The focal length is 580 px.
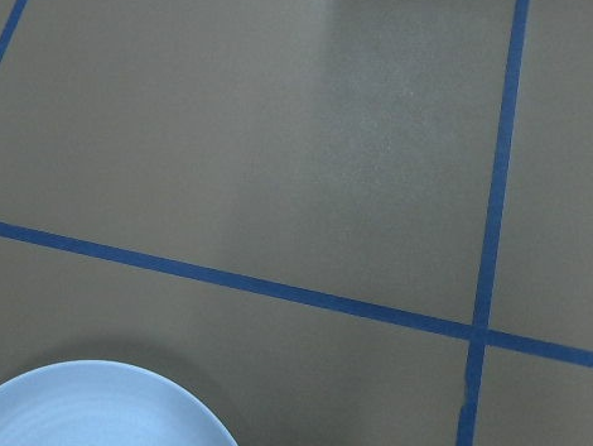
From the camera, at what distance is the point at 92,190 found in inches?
16.54

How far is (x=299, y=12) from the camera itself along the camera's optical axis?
45.3cm

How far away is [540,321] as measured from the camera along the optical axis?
0.39 meters

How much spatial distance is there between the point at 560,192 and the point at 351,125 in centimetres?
15.0

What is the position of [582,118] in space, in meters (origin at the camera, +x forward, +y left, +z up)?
(0.422, -0.202, 0.074)

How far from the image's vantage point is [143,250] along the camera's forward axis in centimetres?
40.8

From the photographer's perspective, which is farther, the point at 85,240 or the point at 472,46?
the point at 472,46

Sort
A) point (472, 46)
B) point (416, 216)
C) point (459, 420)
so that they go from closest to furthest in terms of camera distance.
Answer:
point (459, 420) → point (416, 216) → point (472, 46)

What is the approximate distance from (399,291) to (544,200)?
0.387 ft

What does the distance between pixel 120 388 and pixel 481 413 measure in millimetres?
227

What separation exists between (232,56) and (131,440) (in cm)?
28.3

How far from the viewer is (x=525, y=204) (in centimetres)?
40.8

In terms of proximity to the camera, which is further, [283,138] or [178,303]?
[283,138]

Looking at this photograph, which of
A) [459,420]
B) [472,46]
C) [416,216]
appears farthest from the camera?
[472,46]

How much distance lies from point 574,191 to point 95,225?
33.5cm

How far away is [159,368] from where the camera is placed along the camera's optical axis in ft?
1.27

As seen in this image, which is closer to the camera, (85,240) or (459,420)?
(459,420)

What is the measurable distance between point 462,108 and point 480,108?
0.01m

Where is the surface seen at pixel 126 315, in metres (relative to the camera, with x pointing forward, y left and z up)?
(0.397, 0.117, -0.063)

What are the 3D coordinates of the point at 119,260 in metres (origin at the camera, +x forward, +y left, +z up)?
(0.407, 0.125, -0.027)

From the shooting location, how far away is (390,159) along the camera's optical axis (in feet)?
1.37

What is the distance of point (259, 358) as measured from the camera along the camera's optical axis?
38.8cm

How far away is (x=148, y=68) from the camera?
0.45 m
